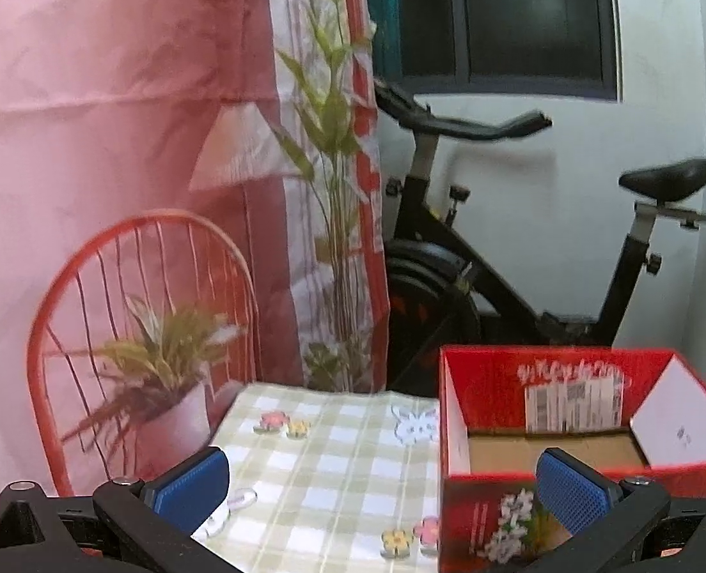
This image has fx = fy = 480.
Prompt: How much distance separates the camera from point column 299, row 536? I need it in cm. Answer in a sentence.
Response: It's about 43.6 cm away.

Prompt: Estimate the camera's range to point column 351, row 405. I need it in cm. Answer in a sentence.
Response: I'd estimate 67.9 cm.

Prompt: Quick one: depth of point column 478, row 301? I need it in cm. Answer in a sentence.
Response: Its depth is about 128.2 cm.

Prompt: What distance separates point column 311, row 568 from the camera? I need it in cm. Tell me briefly.
Response: Depth: 39.6 cm.

Prompt: i need the depth for point column 662, row 326
I need it in cm. Tell me briefly.
Response: 128.7 cm or so.

Prompt: How far is point column 579, row 67 from where the picture was taken? I need it in cm. Tell me briefly.
Response: 128.9 cm, roughly.

Prompt: Distance from camera to point column 110, row 369: does it exceed 100 cm?
Response: No.

Prompt: Quick check: how far is point column 478, row 301 from point column 351, row 405? I need it in cm. Answer in a sentence.
Response: The distance is about 70.7 cm.

